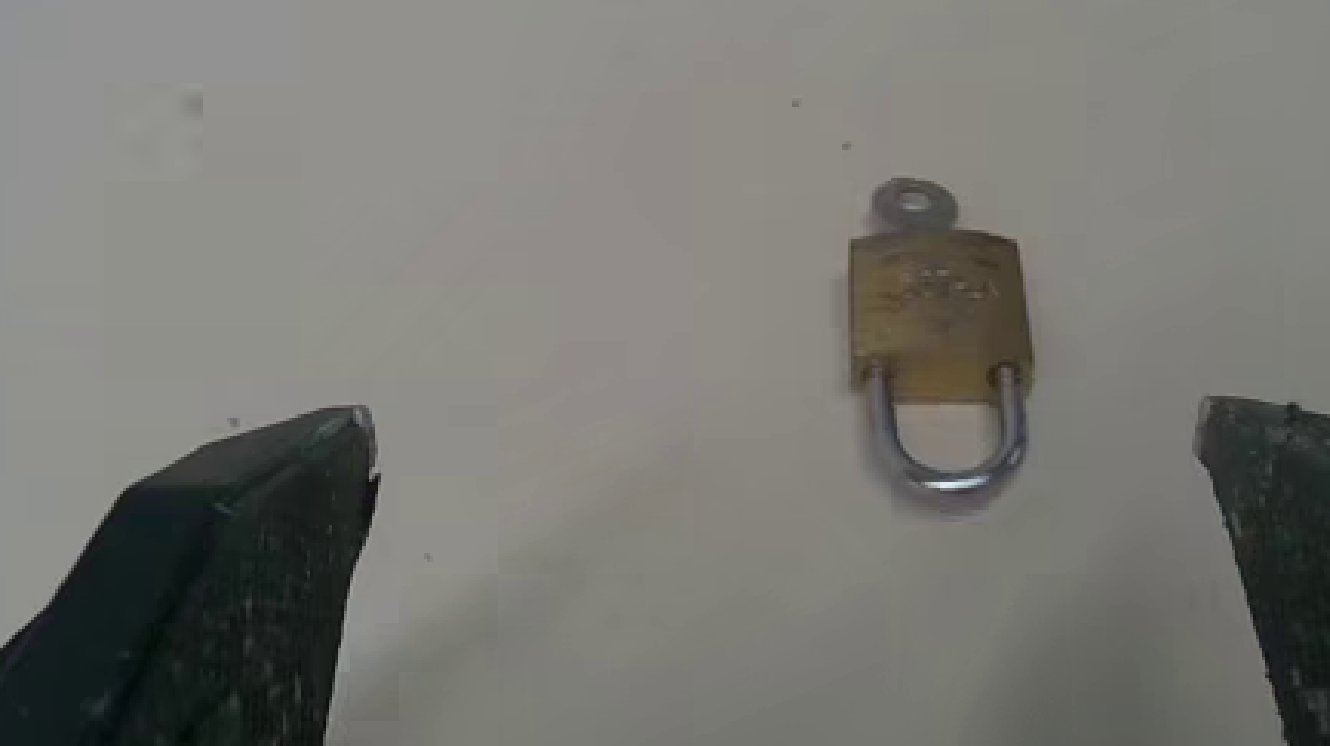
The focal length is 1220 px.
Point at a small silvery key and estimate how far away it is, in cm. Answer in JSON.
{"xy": [916, 207], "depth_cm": 19.1}
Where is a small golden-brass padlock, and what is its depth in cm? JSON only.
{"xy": [941, 314], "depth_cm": 16.5}
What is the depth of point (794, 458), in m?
0.16
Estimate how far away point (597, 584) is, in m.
0.15
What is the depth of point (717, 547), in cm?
15.4
